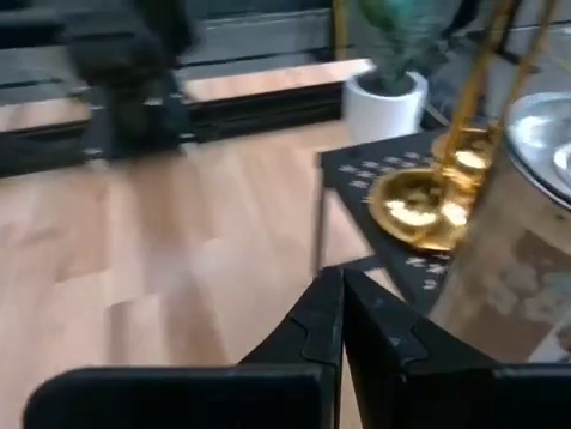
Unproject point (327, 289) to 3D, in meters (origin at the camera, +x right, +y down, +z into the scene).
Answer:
(0.010, 0.017, 0.088)

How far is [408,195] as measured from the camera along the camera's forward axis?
0.694 ft

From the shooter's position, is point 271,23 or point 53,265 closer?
point 53,265

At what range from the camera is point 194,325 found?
326 mm

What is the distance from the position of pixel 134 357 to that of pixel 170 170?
0.237 metres

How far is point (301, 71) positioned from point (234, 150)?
24.1cm

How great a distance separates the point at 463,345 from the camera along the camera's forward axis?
6.2 cm

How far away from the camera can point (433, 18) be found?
0.382 m

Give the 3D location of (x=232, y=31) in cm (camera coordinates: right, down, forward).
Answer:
(-41.1, -144.0, 308.4)

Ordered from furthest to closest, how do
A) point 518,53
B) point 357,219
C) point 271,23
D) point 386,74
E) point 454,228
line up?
1. point 271,23
2. point 518,53
3. point 386,74
4. point 357,219
5. point 454,228

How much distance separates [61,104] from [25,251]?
296 millimetres

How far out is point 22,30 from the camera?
2.316 ft

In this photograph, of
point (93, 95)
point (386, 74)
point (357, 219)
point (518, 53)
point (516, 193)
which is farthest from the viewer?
point (518, 53)

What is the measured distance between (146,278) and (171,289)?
2.8 centimetres

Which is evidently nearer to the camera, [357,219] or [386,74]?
[357,219]

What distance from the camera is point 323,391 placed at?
35mm

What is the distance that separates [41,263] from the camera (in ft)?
1.247

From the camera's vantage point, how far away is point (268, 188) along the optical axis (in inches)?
17.73

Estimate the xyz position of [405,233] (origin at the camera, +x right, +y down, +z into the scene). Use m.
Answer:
(0.062, 0.010, 0.198)

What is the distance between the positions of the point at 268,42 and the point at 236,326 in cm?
293.3

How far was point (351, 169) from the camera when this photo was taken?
248mm
